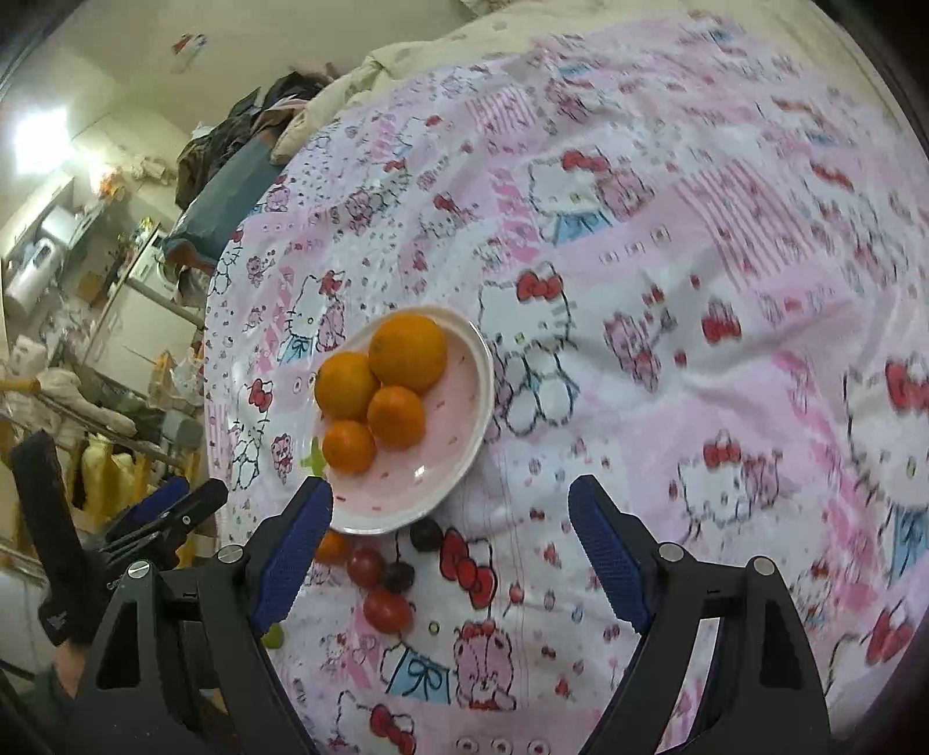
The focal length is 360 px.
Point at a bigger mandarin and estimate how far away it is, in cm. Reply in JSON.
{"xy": [407, 352], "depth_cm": 26.2}
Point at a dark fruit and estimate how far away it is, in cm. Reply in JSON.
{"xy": [366, 564], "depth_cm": 22.9}
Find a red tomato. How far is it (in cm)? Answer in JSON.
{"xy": [388, 611], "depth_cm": 20.3}
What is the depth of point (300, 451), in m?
0.303
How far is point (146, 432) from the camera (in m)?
1.626
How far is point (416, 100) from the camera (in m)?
0.502
